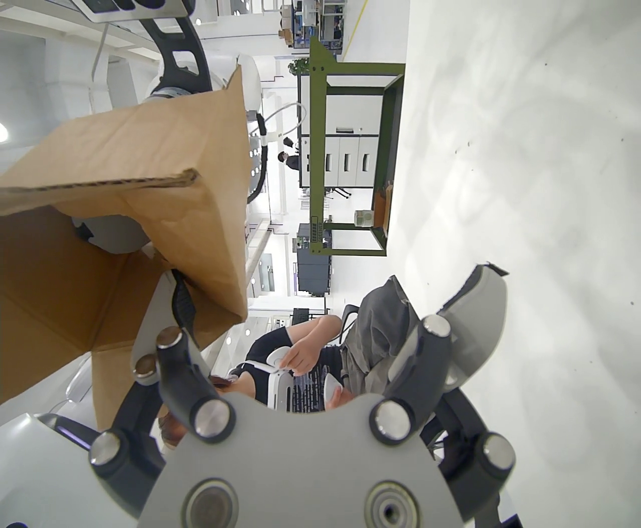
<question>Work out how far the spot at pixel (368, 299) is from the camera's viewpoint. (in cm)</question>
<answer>56.3</answer>
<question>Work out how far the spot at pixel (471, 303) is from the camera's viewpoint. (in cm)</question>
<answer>7.5</answer>
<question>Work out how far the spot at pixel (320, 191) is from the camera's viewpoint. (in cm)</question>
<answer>80.4</answer>
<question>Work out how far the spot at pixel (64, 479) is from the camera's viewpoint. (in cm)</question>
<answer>21.6</answer>
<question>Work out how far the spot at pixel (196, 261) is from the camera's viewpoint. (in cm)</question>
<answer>10.5</answer>
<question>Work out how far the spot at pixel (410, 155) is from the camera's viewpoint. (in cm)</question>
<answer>37.8</answer>
